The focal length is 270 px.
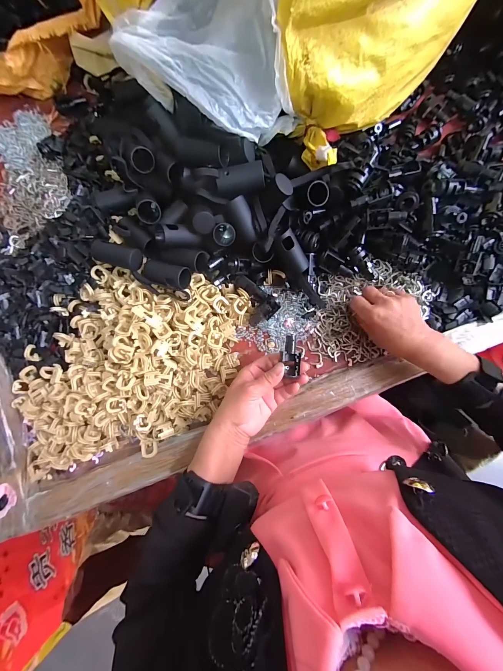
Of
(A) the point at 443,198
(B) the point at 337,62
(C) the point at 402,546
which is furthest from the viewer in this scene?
(A) the point at 443,198

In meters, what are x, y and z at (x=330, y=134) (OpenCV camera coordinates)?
(0.112, -0.287, 0.388)

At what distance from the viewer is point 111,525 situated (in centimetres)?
62.0

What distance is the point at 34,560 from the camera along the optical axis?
2.125 ft

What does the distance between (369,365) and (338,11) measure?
39.4 cm

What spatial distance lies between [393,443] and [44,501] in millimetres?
494

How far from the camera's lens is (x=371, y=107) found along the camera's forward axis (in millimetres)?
349

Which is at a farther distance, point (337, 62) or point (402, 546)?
point (337, 62)

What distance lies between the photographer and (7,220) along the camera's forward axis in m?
0.45

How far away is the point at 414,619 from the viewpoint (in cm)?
14.5

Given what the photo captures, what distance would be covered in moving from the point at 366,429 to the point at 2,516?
52.4 cm

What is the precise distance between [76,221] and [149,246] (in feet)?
0.46

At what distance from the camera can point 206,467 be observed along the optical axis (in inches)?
12.31

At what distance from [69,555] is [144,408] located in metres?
0.72

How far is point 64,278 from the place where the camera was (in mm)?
399

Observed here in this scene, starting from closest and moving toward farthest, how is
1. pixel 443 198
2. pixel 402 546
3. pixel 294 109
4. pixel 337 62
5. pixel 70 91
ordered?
1. pixel 402 546
2. pixel 337 62
3. pixel 294 109
4. pixel 443 198
5. pixel 70 91

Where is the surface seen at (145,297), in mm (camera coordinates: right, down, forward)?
(-151, -54, 389)

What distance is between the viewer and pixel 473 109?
435 millimetres

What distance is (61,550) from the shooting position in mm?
731

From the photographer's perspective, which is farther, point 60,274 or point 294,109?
point 60,274

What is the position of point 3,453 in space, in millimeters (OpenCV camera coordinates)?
(-345, 165, 377)

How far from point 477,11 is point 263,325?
579 mm

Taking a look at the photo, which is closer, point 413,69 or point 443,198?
point 413,69
